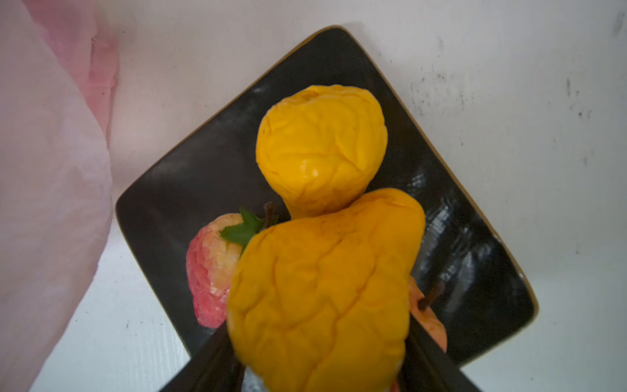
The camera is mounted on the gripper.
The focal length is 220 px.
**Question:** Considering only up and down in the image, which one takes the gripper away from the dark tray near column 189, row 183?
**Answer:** down

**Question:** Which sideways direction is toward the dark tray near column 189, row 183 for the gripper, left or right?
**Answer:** left

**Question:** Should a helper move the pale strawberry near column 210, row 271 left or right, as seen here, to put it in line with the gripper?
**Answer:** right

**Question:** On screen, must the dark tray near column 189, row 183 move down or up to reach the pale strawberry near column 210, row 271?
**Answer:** down

